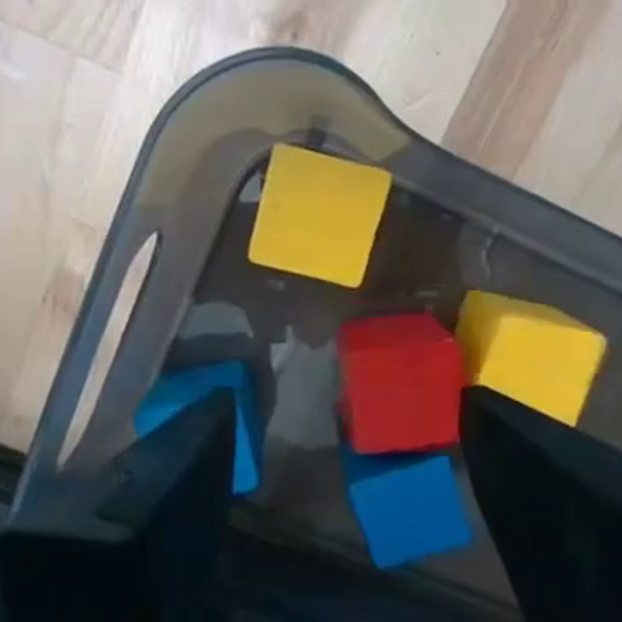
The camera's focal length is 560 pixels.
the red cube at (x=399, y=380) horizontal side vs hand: Right
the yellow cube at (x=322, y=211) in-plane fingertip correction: 3 mm to the left and 33 mm up
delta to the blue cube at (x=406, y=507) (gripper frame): 22 mm to the right, 49 mm down and 33 mm forward
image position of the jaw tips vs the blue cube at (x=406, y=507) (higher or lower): Higher
